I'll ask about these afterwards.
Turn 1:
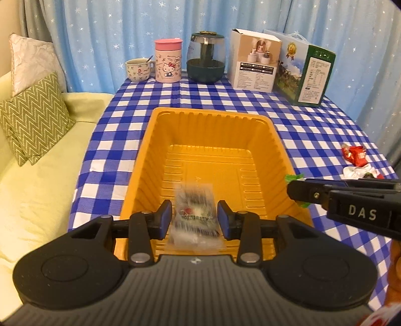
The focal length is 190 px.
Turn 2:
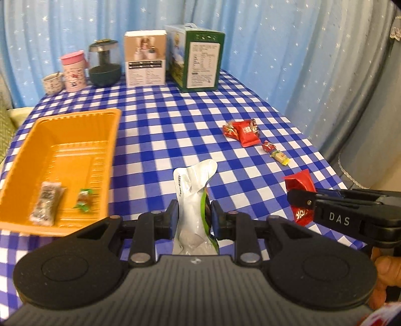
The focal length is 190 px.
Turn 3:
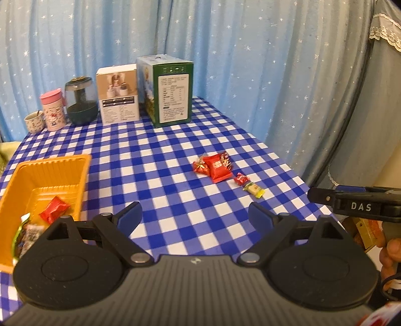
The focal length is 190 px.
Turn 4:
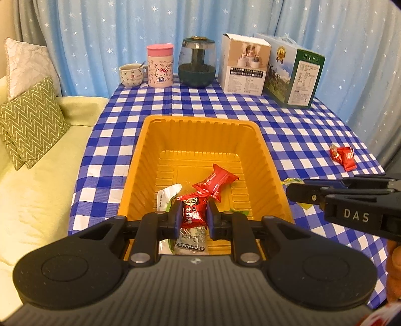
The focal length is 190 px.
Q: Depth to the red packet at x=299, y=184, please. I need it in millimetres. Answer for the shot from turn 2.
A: 192
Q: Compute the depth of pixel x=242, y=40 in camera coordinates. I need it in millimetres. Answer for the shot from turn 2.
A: 756
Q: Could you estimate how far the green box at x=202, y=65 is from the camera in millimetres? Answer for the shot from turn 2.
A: 527
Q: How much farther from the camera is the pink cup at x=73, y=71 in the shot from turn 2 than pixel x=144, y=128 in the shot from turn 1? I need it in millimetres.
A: 123
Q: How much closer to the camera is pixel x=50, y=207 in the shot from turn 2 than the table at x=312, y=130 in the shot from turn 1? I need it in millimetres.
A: 194
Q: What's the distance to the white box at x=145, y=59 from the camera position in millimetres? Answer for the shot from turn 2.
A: 532
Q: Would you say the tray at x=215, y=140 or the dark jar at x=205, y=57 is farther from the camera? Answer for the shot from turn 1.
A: dark jar
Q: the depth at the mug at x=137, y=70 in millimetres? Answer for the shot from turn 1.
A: 532
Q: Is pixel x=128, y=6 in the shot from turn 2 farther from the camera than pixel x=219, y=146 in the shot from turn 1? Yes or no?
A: Yes
